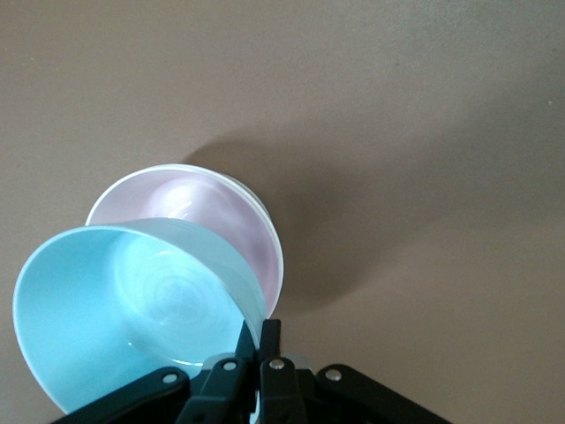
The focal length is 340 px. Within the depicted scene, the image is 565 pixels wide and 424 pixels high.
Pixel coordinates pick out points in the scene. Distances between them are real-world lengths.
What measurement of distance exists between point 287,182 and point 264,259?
2.14 inches

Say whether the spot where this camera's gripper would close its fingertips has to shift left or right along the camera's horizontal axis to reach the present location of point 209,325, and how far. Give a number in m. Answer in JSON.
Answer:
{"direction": "left", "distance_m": 0.031}

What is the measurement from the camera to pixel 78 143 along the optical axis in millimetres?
231

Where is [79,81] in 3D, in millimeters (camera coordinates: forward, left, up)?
(221, 134, 86)

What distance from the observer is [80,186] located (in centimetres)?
23.9

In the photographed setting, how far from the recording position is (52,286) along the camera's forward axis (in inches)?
6.52

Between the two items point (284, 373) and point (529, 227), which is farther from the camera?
point (529, 227)

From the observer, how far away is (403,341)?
24.3 cm

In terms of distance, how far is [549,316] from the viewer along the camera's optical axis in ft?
0.737

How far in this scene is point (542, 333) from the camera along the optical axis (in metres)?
0.228

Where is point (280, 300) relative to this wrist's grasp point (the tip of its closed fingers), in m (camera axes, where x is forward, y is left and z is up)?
(0.082, -0.008, -0.003)

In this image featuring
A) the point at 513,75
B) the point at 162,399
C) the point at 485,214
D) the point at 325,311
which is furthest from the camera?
the point at 325,311

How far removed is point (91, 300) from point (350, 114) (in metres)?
0.183

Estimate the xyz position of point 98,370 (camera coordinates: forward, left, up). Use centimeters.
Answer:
(18.1, 10.0, -8.4)

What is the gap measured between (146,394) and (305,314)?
157 millimetres

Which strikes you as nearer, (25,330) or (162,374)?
(162,374)

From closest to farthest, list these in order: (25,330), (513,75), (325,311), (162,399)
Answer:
(162,399), (25,330), (513,75), (325,311)

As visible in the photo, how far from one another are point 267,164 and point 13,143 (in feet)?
0.590

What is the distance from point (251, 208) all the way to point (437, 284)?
13.5cm

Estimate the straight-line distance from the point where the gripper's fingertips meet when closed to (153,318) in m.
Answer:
0.071

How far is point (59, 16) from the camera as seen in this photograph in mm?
211

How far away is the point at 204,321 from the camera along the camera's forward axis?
7.48 inches

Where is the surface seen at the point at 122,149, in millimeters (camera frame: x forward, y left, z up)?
(229, 109, 43)

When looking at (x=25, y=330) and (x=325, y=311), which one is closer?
(x=25, y=330)

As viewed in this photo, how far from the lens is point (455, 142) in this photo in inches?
8.15

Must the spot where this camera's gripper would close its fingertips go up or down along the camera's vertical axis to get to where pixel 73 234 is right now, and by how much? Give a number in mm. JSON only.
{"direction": "up", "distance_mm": 50}

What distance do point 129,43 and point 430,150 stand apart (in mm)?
199
